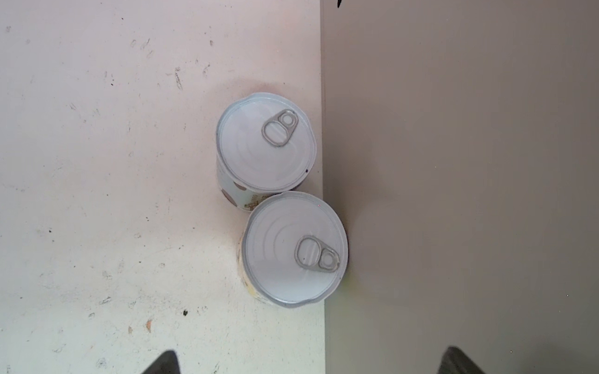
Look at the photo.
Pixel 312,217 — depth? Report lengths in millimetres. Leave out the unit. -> 222
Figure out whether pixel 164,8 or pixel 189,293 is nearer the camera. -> pixel 189,293
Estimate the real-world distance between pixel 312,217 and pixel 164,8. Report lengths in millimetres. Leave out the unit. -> 252
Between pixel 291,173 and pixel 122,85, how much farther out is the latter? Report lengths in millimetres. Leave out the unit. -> 51
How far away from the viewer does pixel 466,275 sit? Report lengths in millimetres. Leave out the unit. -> 117
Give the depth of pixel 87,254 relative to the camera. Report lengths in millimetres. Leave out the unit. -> 236
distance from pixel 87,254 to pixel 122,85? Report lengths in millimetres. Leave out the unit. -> 138
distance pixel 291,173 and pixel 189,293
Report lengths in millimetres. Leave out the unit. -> 119
